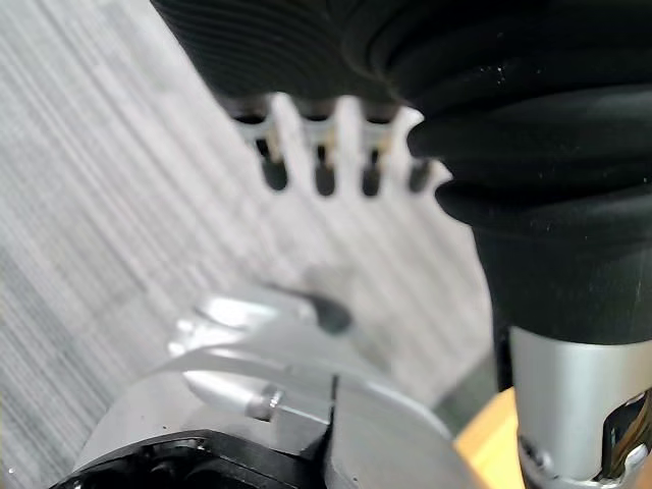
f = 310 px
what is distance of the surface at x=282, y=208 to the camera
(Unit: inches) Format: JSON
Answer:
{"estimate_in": 22}
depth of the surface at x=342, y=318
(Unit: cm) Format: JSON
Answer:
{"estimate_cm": 57}
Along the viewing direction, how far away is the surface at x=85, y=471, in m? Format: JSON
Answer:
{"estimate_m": 0.09}
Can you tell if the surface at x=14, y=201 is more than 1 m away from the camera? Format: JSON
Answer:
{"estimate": false}
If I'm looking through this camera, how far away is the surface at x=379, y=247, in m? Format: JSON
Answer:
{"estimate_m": 0.60}
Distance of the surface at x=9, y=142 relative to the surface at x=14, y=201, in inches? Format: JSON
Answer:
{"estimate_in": 4}
